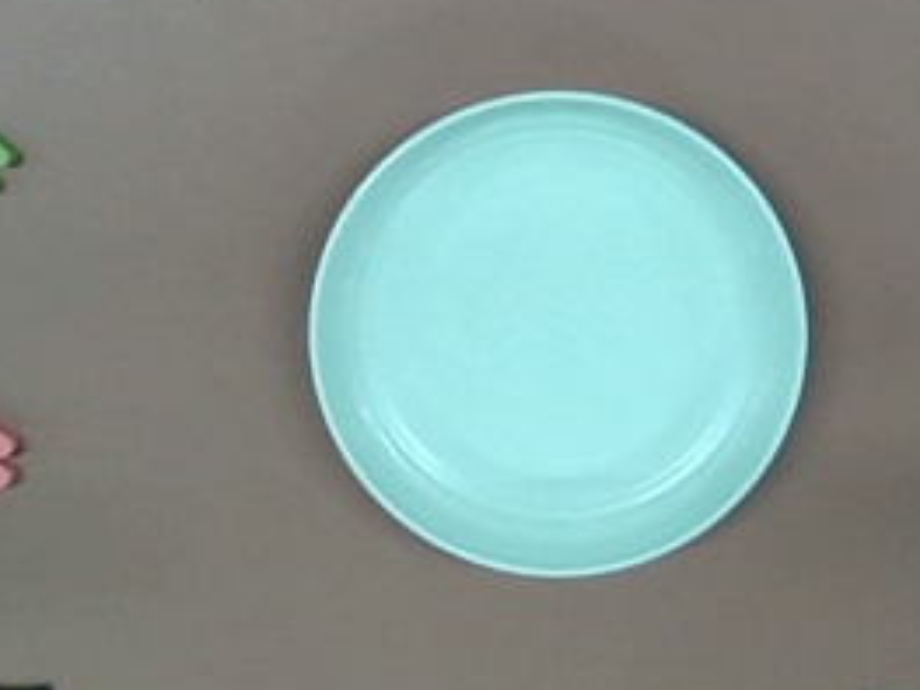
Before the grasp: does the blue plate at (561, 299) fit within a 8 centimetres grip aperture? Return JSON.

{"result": false}

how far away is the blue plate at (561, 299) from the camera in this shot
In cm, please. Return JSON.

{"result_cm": 55.9}

